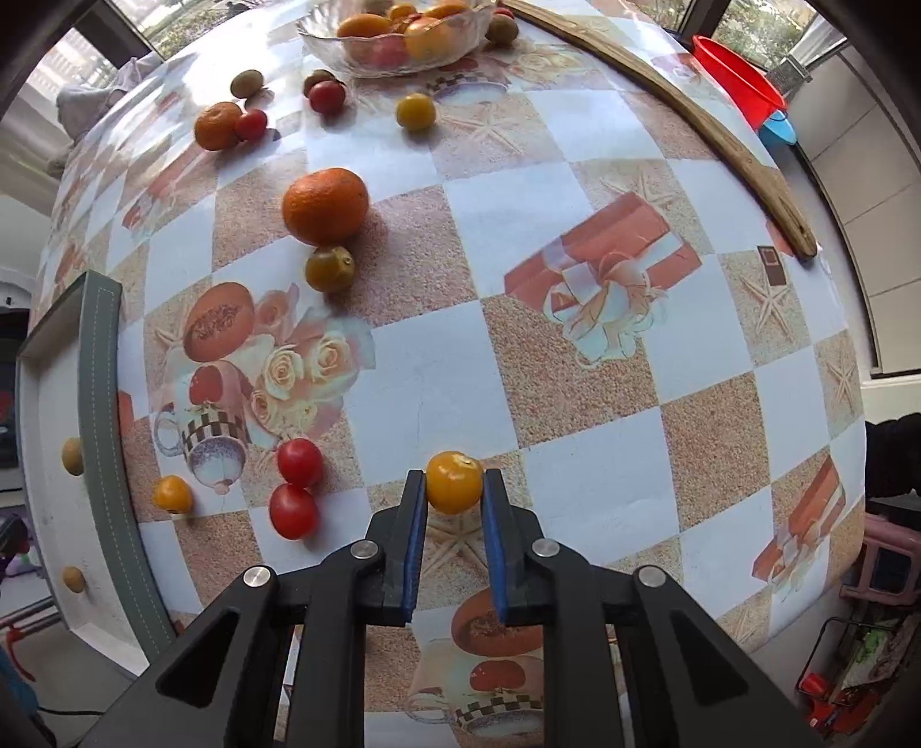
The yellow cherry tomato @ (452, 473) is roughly 0.02m across.
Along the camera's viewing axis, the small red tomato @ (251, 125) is 0.15m out.
